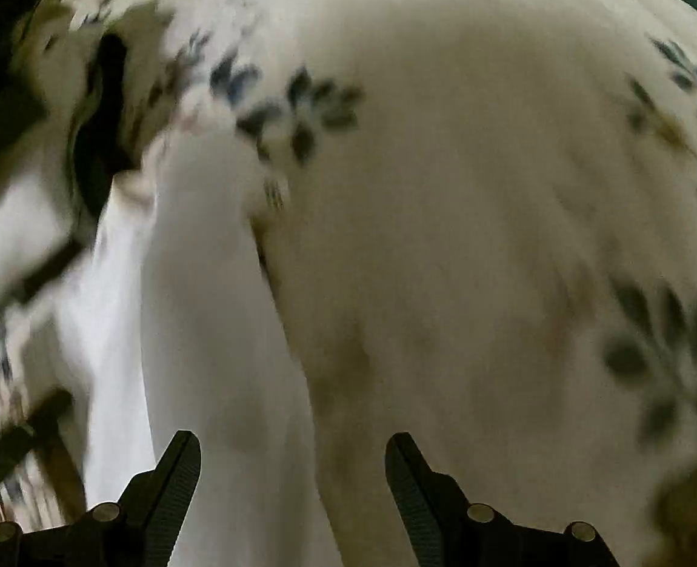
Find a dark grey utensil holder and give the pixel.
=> Not in frame.
Work out how far the spot at pixel (554, 298) is from the camera's viewpoint.
=> Approximately 14.6 cm.
Estimate the camera's range to the spot at pixel (520, 310).
=> Approximately 14.9 cm.
